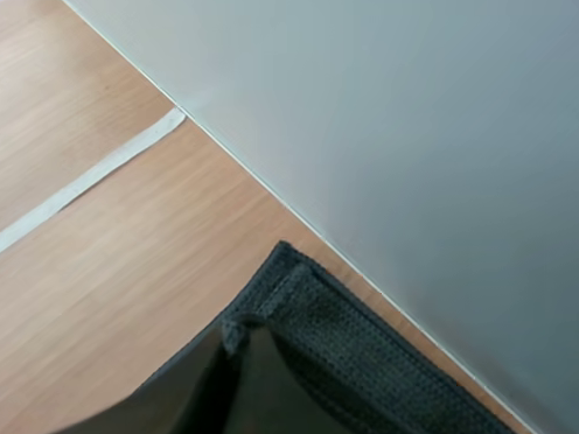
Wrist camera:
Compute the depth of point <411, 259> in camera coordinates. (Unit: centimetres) 13.1 centimetres
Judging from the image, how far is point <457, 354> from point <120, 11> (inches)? 8.1 inches
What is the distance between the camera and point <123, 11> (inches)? 8.2 inches
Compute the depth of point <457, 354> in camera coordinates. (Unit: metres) 0.148 metres
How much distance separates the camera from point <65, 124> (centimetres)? 24.8 centimetres
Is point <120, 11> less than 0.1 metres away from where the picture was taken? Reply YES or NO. NO
